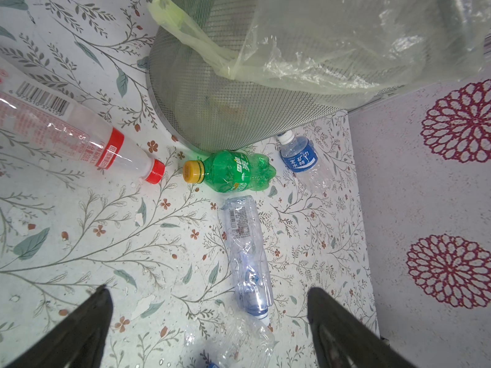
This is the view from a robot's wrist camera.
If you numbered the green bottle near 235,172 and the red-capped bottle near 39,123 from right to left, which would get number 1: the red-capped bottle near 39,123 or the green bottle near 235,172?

the green bottle

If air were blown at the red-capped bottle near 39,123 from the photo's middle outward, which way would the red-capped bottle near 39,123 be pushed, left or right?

left

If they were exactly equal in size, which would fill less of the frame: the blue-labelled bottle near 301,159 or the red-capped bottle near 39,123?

the blue-labelled bottle

